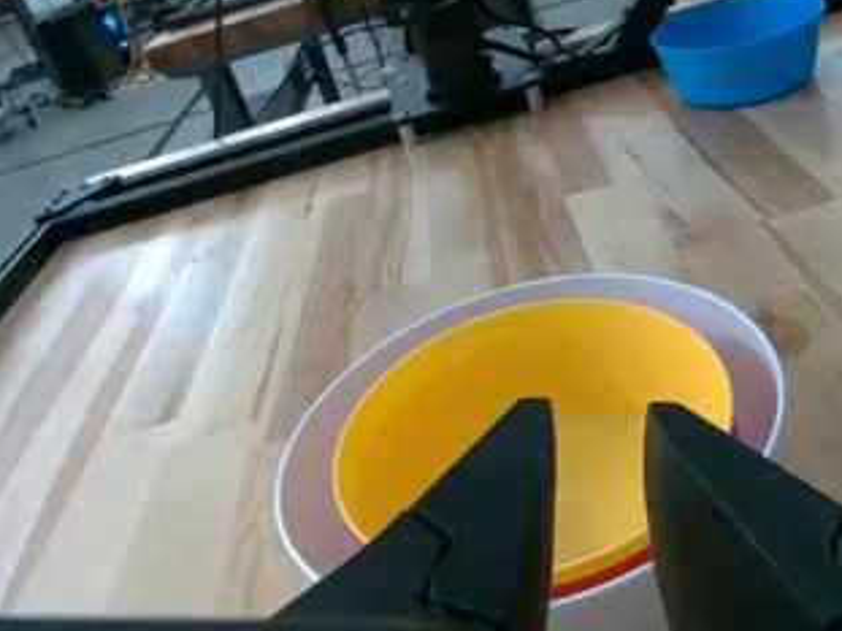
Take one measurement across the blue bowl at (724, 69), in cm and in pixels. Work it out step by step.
True span ~ 10.3 cm
Edges: (664, 70), (819, 31)
Span in the image = sqrt((819 - 664)**2 + (70 - 31)**2) = 160 px
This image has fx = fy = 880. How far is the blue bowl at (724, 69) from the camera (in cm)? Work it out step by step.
Distance from the camera = focal length * true span / span in the image = 880 * 10.3 / 160 = 56.6 cm
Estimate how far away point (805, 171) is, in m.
0.482
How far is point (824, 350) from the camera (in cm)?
34.6
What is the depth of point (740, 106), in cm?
58.9
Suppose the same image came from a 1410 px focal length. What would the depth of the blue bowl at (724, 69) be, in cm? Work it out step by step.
Distance from the camera = focal length * true span / span in the image = 1410 * 10.3 / 160 = 90.8 cm
